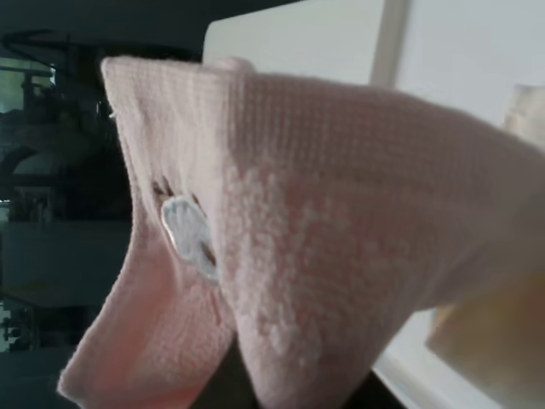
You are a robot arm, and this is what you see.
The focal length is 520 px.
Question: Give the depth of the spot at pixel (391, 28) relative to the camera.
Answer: 30.4 cm.

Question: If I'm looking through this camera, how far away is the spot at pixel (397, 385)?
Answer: 30.9 cm.

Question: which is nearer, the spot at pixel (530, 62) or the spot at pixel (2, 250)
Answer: The spot at pixel (530, 62).

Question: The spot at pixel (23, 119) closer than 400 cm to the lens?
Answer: Yep.

